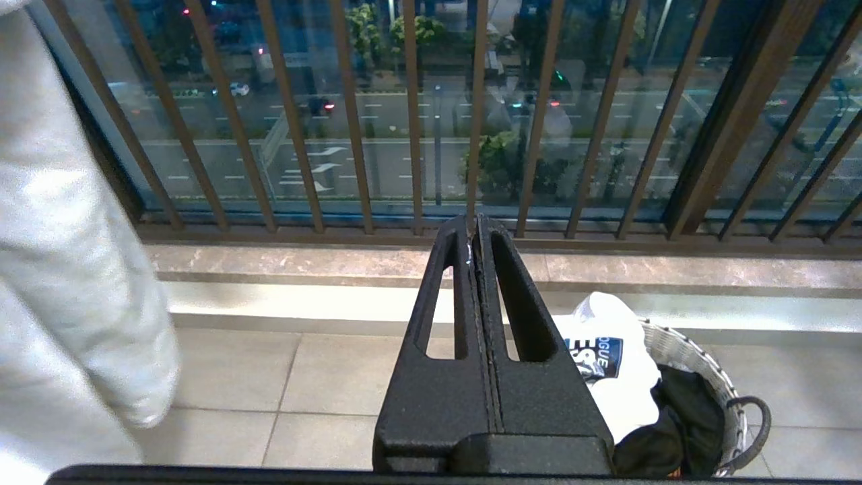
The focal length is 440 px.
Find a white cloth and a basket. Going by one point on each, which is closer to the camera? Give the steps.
White cloth: at (600, 331), depth ≈ 81.5 cm
Basket: at (671, 349), depth ≈ 91.1 cm
Depths: 81.5 < 91.1
Closer to the camera: white cloth
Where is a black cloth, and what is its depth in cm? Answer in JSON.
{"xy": [677, 443], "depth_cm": 76.5}
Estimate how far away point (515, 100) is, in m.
0.880
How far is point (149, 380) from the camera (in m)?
0.695
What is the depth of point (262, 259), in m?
1.130
